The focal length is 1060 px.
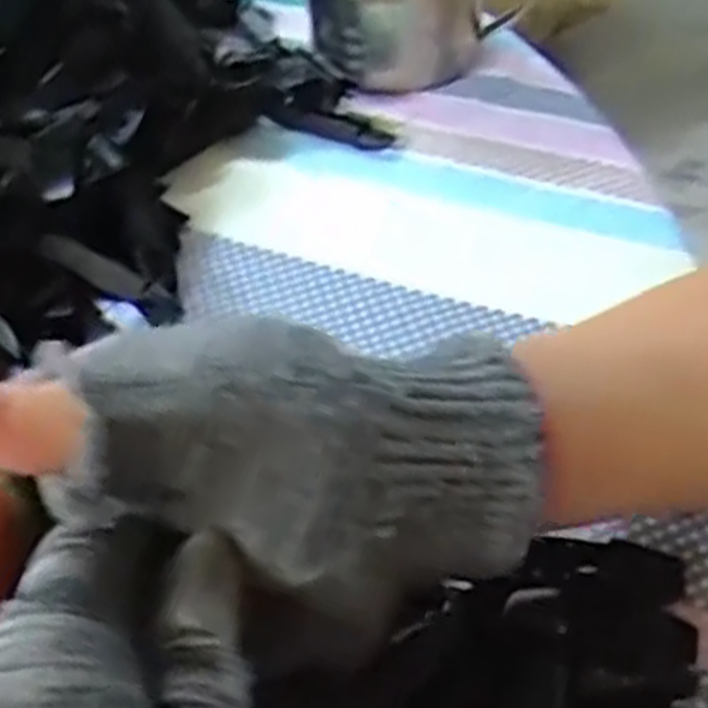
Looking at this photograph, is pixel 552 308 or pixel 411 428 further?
pixel 552 308

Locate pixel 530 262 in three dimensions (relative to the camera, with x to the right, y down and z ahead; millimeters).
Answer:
(79, -41, 481)

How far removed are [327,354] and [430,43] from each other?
33.5cm

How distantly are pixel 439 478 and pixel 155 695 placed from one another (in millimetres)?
80

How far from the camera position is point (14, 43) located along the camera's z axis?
46.4cm

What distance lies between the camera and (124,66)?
487 mm

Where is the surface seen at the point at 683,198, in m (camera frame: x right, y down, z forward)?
(0.552, -0.261, 1.796)

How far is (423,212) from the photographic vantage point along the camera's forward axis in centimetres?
47.3

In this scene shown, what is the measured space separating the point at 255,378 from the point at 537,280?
0.978 feet

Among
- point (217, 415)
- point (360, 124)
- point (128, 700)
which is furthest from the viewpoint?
point (360, 124)

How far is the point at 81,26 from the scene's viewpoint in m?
0.485

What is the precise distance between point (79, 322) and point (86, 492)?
0.215m

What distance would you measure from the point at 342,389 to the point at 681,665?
0.146 m

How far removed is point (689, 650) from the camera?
0.305m

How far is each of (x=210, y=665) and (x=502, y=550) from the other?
87mm

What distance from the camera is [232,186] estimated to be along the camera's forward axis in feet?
1.610

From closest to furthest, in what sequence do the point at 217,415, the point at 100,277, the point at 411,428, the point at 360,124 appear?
the point at 217,415 → the point at 411,428 → the point at 100,277 → the point at 360,124

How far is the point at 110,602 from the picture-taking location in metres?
0.204

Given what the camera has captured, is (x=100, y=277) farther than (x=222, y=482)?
Yes

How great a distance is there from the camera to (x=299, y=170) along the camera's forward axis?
0.491 m

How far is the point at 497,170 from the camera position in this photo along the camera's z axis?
0.477m

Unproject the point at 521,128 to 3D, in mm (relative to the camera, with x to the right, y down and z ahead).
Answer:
(79, -107, 505)
